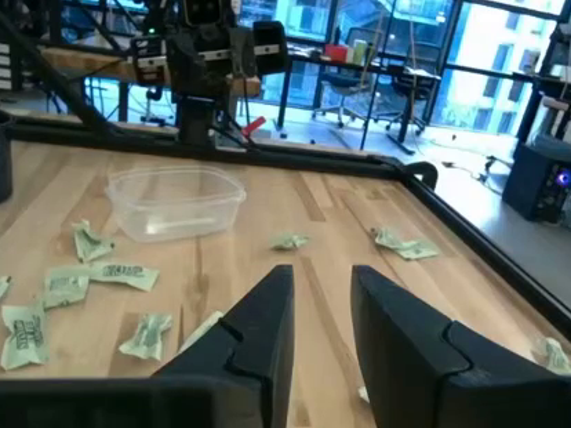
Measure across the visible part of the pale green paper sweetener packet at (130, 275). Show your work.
Real size ≈ 6.0 cm
Opposite edges: (89, 267), (154, 280)
Size in pixels = sqrt((154 - 89)^2 + (280 - 267)^2) = 66 px
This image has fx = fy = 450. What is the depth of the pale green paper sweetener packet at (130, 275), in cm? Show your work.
Distance from the camera = focal length * real size / size in pixels = 450 * 6.0 / 66 = 40.9 cm
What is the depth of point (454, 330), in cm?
7.2
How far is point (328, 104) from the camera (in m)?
4.576
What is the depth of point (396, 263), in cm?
51.0
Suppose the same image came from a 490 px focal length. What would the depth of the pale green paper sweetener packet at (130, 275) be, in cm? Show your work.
Distance from the camera = focal length * real size / size in pixels = 490 * 6.0 / 66 = 44.5 cm
